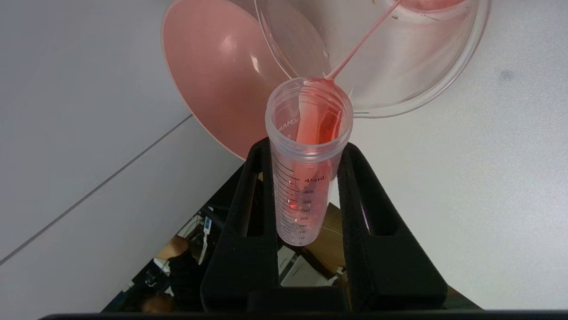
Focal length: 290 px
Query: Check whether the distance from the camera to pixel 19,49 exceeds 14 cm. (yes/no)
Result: yes
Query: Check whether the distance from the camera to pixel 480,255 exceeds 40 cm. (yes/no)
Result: no
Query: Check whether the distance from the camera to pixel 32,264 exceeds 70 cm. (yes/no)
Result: no
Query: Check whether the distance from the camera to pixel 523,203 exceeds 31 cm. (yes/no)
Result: no
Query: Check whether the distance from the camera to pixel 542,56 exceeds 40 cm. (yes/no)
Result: no
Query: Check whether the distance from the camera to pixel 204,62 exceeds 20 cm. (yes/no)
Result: yes
